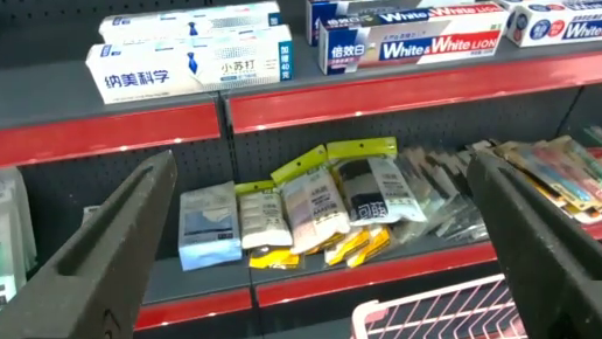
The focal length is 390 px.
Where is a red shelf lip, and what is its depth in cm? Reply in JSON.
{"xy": [321, 103], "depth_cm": 44.3}
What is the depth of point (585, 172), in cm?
87.9
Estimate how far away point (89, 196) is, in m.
0.856
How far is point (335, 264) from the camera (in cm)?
73.6
